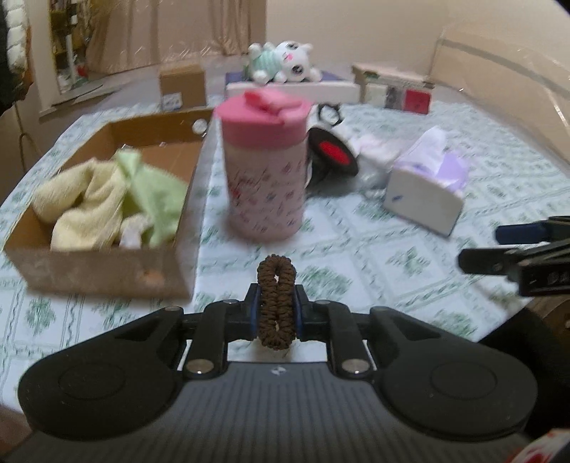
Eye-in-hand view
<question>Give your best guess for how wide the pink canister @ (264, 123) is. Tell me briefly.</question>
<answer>7.6 cm, roughly.</answer>
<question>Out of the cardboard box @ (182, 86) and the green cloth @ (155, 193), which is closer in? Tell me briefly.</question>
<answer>It's the green cloth.</answer>
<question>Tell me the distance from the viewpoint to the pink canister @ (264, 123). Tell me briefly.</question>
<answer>About 19.8 cm from the camera.</answer>
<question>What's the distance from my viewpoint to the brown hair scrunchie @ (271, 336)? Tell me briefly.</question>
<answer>Roughly 12.2 cm from the viewpoint.</answer>
